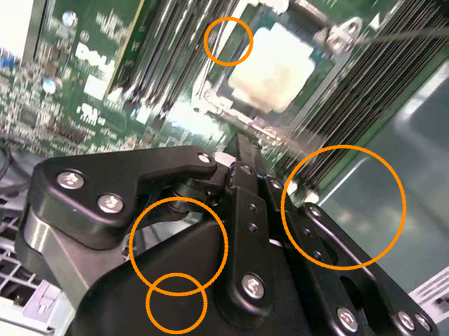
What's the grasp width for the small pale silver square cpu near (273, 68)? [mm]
43mm

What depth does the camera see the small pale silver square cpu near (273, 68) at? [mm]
173mm

